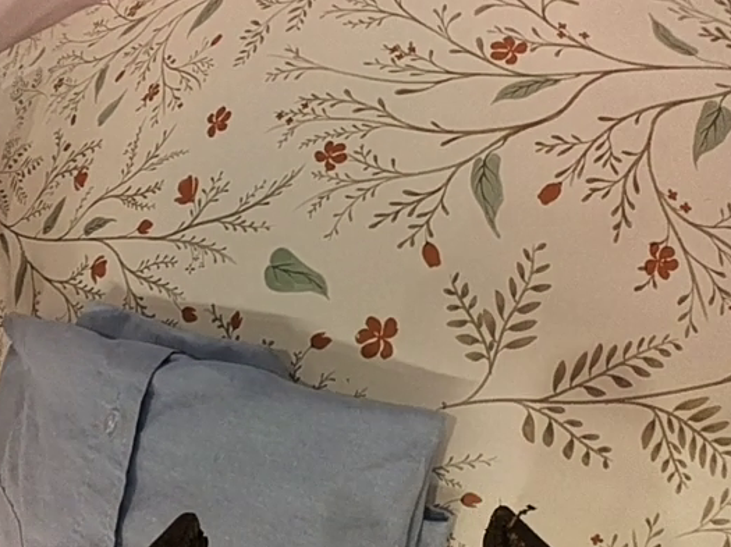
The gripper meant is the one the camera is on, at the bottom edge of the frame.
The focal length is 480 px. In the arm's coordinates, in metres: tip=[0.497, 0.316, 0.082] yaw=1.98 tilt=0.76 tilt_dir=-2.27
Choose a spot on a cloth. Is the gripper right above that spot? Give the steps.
Cloth: at (130, 423)
Spot straight below the gripper: (412, 488)
Offset right in the image ≈ -0.111 m
Offset up in the image ≈ 0.020 m
Image right, in the arm's axes = (cos(yaw), sin(yaw)) = (cos(1.98), sin(1.98)) = (-0.398, 0.917)
Image up, in the arm's axes = (-sin(yaw), cos(yaw)) = (-0.917, -0.398)
Move = offset right · image right + offset up · image up = -0.111 · (-0.398, 0.917) + 0.020 · (-0.917, -0.398) = (0.026, -0.110) m
Target = tip + move = (0.497, 0.316) + (0.026, -0.110) = (0.523, 0.206) m
Distance to move = √(0.026² + (-0.110)²) = 0.113 m
Lined up (within 0.02 m)? 0.113 ≥ 0.02, so no
